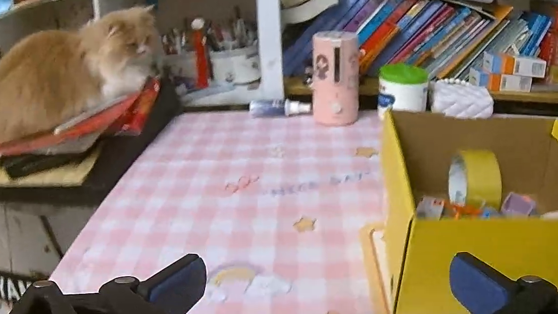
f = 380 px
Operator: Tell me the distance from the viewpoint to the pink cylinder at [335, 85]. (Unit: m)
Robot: About 0.66 meters.
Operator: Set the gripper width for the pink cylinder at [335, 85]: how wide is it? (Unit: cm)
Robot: About 8 centimeters.
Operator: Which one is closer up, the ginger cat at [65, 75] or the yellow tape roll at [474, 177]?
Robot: The yellow tape roll.
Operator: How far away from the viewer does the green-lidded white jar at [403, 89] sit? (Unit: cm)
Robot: About 65 centimeters.
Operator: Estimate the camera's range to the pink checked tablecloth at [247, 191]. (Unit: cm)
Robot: About 51 centimeters.
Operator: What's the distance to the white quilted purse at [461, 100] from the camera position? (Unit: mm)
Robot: About 694 millimeters.
